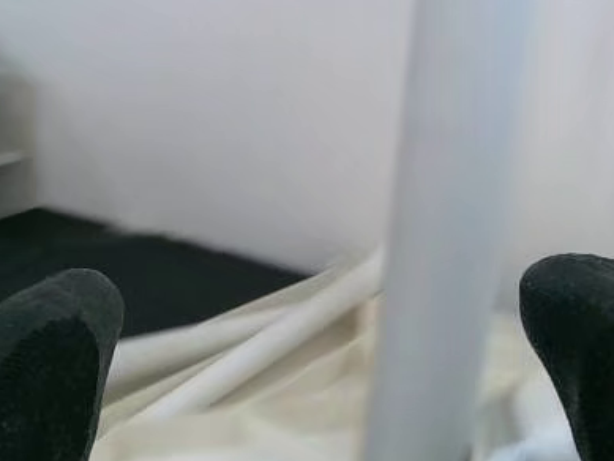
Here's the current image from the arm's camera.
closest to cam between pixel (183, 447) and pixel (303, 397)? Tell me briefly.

Should be pixel (183, 447).

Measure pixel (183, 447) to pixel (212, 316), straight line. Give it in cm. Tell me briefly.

roughly 26.4 cm

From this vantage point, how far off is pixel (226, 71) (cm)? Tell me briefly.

I'd estimate 85.7 cm.

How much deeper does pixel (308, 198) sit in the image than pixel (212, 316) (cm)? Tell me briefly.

Estimated 12.0 cm.

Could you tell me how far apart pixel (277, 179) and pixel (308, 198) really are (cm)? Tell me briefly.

I get 5.1 cm.

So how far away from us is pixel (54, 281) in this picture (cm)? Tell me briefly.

It's roughly 8.9 cm from the lens.

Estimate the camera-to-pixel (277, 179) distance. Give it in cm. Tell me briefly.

87.7 cm or so.

